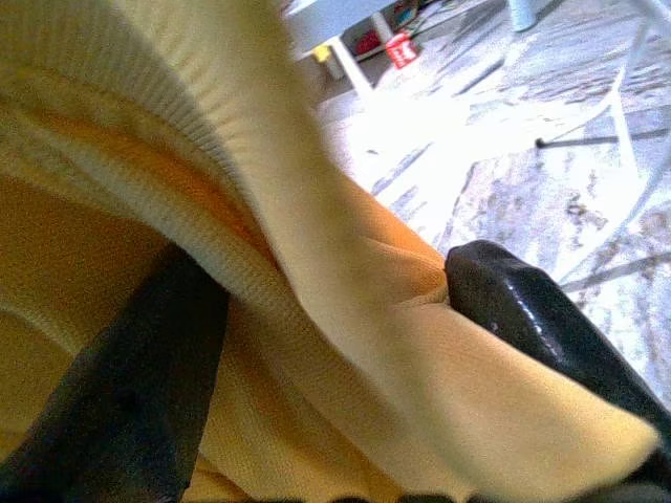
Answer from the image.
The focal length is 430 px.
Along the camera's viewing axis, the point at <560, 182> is 1.00 metres out.
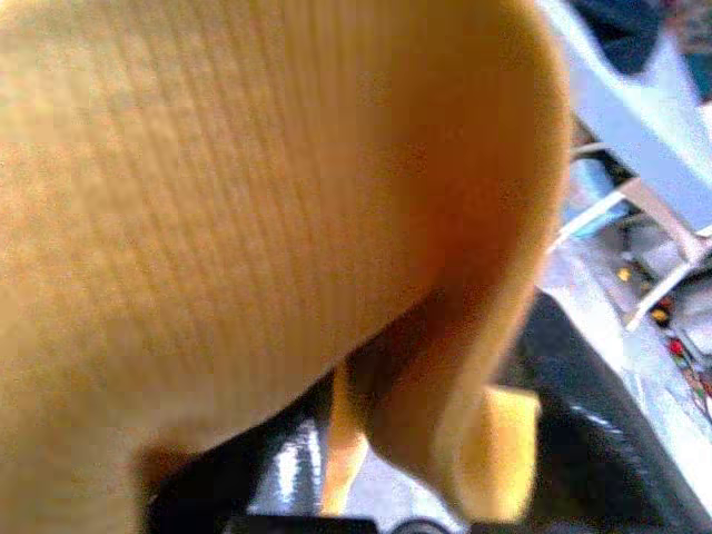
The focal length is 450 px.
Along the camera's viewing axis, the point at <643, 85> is 0.49 metres out.
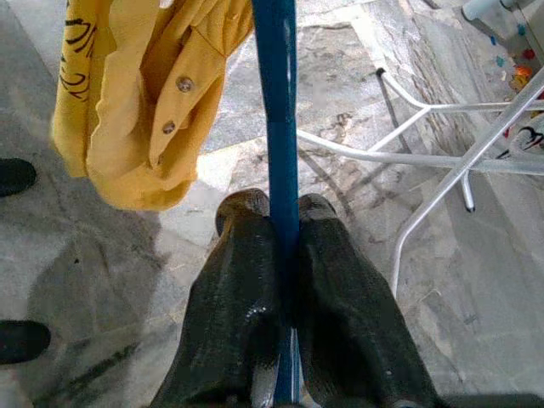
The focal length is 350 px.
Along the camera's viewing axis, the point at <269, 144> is 0.07 metres out.
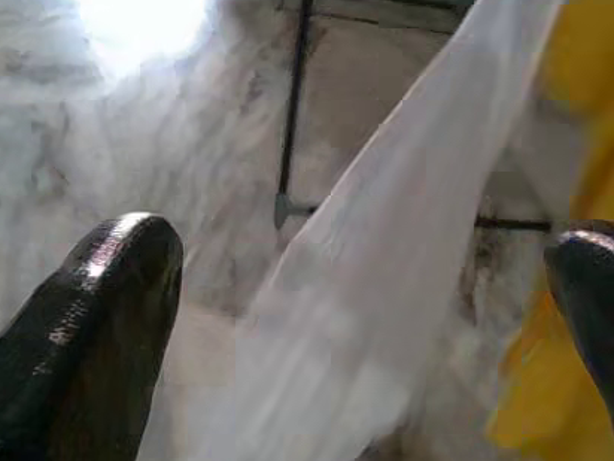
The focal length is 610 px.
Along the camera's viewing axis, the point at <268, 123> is 1.18 metres out.
